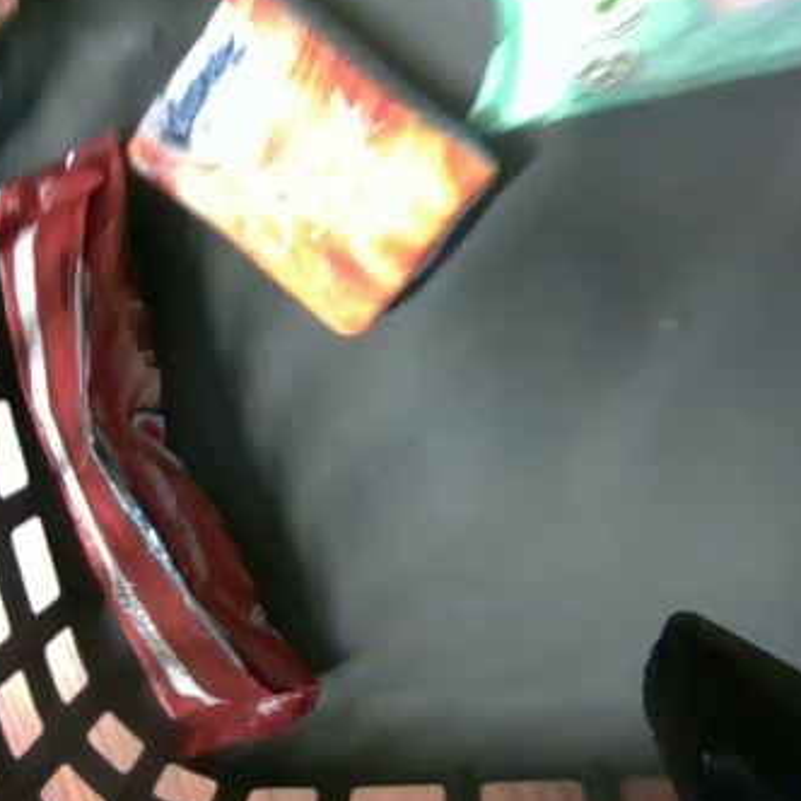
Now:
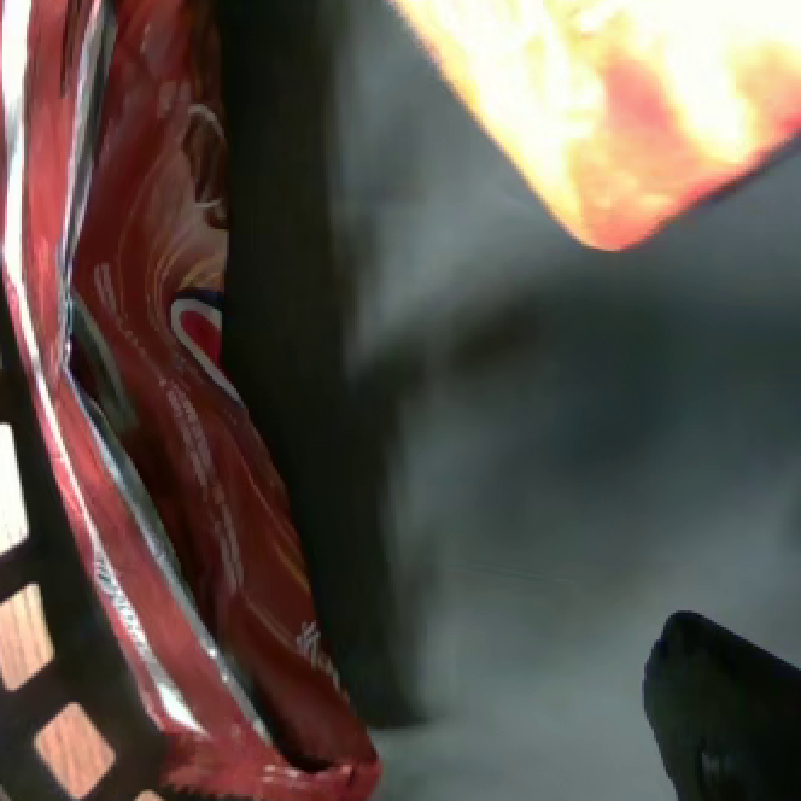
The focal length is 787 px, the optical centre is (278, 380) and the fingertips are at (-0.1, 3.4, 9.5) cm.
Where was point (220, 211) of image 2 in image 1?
[152, 357]
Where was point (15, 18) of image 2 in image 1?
[24, 272]
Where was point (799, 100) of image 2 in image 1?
[406, 258]
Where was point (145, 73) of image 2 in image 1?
[105, 290]
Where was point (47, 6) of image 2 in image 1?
[46, 265]
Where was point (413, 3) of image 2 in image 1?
[236, 238]
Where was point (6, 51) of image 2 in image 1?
[19, 291]
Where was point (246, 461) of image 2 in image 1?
[196, 502]
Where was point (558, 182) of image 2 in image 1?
[322, 306]
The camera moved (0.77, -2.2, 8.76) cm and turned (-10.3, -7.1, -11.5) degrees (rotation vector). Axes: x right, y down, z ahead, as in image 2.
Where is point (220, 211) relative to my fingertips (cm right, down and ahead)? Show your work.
In image 1: (152, 357)
Lens distortion: small
Without the rotation = (152, 357) rotated by (10.3, 7.1, 11.5) degrees = (270, 200)
Disparity in x = 270 - 220 = 50 px
Pixels from centre = 270 - 278 = -8 px
Depth = (focal length × move right - pixels from centre × move ahead) / disparity = (787 × 0.77 - (-8) × 8.76) / 50 = (605.99 - (-70.08)) / 50 = 676.07 / 50 = 13.5 cm
Right of the camera = (x - centre x) × depth / focal length = (220 - 278) × 13.5 / 787 = -1.0 cm
Down from the camera = (y - centre y) × depth / focal length = (211 - 380) × 13.5 / 787 = -2.9 cm
Offset = (right, down, depth) - fingertips = (-1.0, -2.9, 13.5) - (-0.1, 3.4, 9.5) = (-0.9, -6.3, 4.0) cm
If I closed now, would that point be between the fingertips? no
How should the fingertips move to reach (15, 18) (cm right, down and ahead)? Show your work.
In image 1: (24, 272)
Lens distortion: small
Without the rotation = (24, 272) rotated by (10.3, 7.1, 11.5) degrees = (159, 88)
Disparity in x = 159 - 15 = 144 px
Pixels from centre = 159 - 278 = -119 px
Depth = (focal length × move right - pixels from centre × move ahead) / disparity = (787 × 0.77 - (-119) × 8.76) / 144 = (605.99 - (-1042.44)) / 144 = 1648.43 / 144 = 11.4 cm
Right of the camera = (x - centre x) × depth / focal length = (15 - 278) × 11.4 / 787 = -3.8 cm
Down from the camera = (y - centre y) × depth / focal length = (18 - 380) × 11.4 / 787 = -5.2 cm
Offset = (right, down, depth) - fingertips = (-3.8, -5.2, 11.4) - (-0.1, 3.4, 9.5) = (-3.7, -8.6, 1.9) cm
If I closed now, would that point be between the fingertips? no
